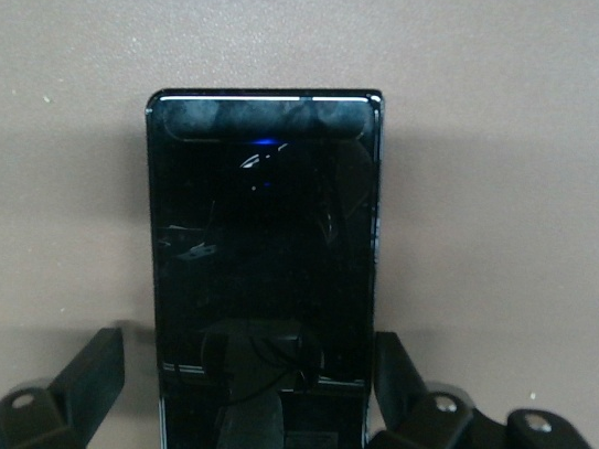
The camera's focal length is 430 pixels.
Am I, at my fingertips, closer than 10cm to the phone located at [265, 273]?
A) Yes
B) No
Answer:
A
